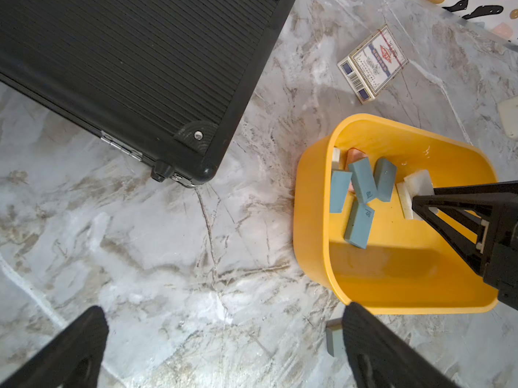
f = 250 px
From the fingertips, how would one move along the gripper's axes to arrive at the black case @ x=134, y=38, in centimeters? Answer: left by 6.3 centimetres / up by 9.0 centimetres / forward by 13.4 centimetres
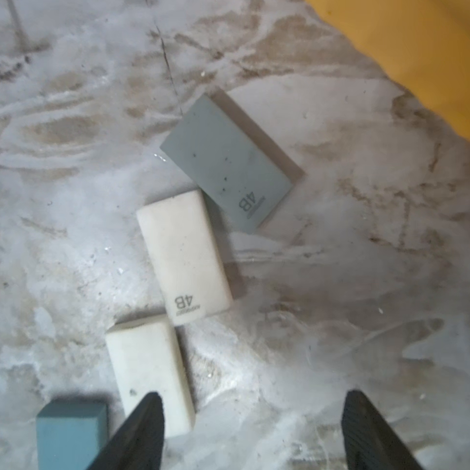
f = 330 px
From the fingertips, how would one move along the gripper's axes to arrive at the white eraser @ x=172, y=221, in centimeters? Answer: left by 3.1 centimetres / up by 3.5 centimetres / forward by 4.4 centimetres
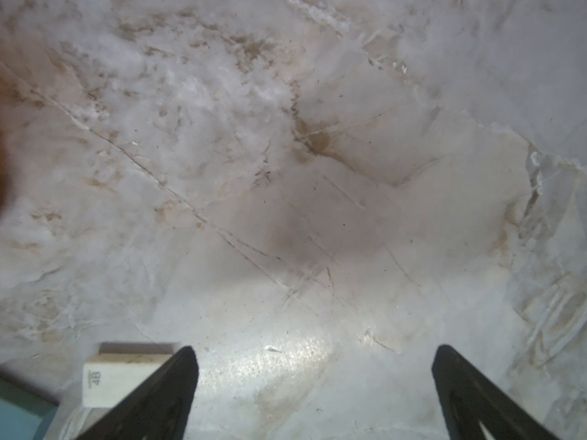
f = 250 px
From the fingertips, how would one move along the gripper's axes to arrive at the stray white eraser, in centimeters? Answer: left by 11.2 centimetres / down by 4.2 centimetres / forward by 2.2 centimetres
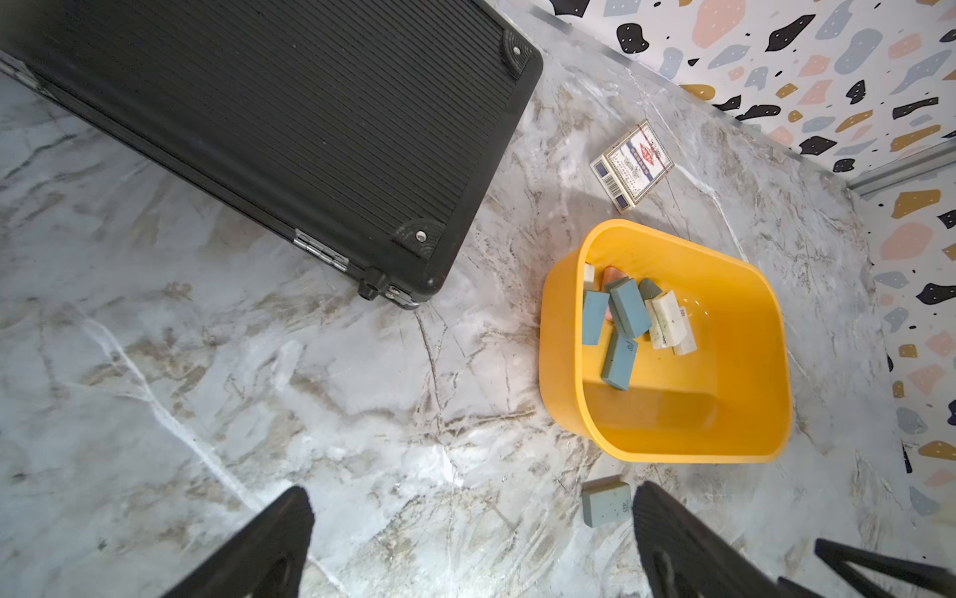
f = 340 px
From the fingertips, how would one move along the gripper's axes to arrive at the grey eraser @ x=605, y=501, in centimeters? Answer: right by 10.9 centimetres / down by 16.8 centimetres / forward by 11.8 centimetres
